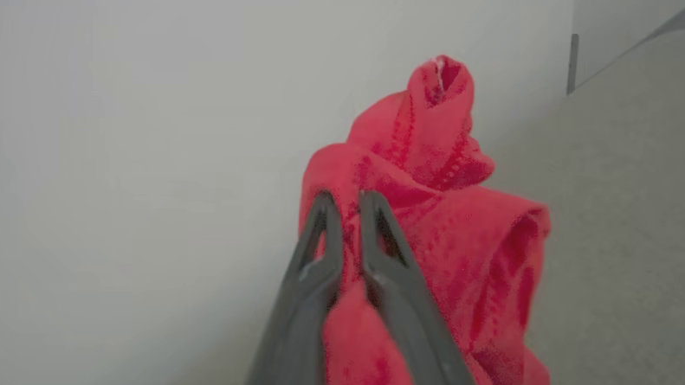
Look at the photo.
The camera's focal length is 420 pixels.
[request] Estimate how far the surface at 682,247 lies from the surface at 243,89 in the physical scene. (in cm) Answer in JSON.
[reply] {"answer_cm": 48.6}
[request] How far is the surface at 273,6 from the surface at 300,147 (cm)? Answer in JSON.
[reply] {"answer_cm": 17.6}
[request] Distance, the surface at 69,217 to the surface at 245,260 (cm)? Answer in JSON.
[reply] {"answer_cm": 22.5}
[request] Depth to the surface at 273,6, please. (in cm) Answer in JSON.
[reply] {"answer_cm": 43.9}
